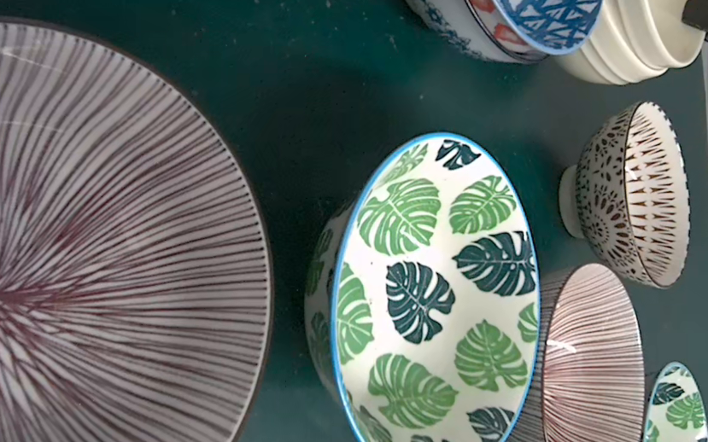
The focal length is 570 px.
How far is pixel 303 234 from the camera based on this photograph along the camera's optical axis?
237 millimetres

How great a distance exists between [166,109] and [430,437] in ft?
0.50

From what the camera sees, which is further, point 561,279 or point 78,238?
point 561,279

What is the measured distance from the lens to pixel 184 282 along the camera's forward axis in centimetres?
16.6

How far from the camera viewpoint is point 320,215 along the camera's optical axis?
0.800 ft

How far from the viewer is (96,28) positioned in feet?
0.61

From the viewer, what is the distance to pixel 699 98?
627mm

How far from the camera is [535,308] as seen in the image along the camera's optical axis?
9.87 inches

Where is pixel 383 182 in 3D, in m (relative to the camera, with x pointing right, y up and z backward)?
(0.012, 0.015, -0.226)

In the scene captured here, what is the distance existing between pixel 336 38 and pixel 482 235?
0.10 m

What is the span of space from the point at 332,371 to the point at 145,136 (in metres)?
0.08

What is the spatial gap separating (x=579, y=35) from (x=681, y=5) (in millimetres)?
126

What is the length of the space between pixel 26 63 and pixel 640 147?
380mm

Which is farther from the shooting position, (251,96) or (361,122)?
(361,122)

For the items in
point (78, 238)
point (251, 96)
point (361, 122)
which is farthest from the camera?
point (361, 122)

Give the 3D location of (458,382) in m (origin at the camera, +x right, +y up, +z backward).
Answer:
(0.046, -0.065, -0.249)

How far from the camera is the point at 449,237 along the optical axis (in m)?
0.26

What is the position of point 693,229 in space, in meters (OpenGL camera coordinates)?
(0.352, -0.008, -0.578)

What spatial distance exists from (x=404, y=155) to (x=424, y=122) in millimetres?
97

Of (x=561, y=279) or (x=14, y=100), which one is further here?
(x=561, y=279)

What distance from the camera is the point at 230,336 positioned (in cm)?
15.7

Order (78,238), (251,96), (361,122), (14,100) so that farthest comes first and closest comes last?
(361,122) → (251,96) → (78,238) → (14,100)

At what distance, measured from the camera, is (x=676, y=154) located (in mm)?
387
